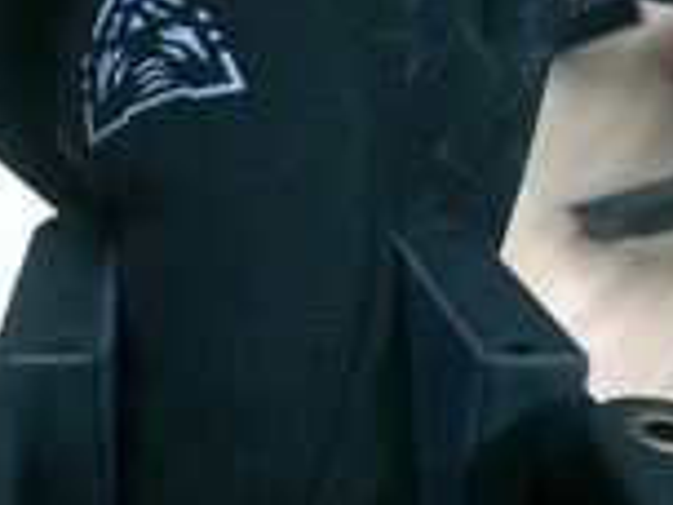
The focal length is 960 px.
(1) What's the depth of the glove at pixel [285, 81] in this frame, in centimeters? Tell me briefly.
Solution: The glove at pixel [285, 81] sits 9.9 centimeters from the camera.
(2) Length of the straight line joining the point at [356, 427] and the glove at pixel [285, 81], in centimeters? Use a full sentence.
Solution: The direct distance between the point at [356, 427] and the glove at pixel [285, 81] works out to 3.5 centimeters.
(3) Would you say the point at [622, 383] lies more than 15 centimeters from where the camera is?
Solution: Yes
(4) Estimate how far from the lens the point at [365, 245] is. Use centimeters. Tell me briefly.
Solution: The point at [365, 245] sits 9.7 centimeters from the camera.
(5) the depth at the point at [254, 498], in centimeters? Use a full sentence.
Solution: The distance from the camera to the point at [254, 498] is 8.8 centimeters.
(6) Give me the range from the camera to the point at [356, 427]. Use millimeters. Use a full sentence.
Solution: In this image, the depth of the point at [356, 427] is roughly 93 millimeters.
